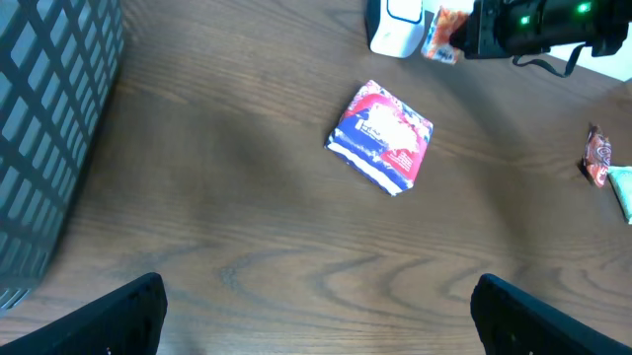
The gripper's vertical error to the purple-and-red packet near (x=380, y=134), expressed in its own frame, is 7.6 cm down.
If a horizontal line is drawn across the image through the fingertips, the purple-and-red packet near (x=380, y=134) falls above it.
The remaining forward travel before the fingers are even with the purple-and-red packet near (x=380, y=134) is 37.4 cm.
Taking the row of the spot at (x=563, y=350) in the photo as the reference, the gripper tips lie above it.
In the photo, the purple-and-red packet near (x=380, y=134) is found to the right of the gripper.
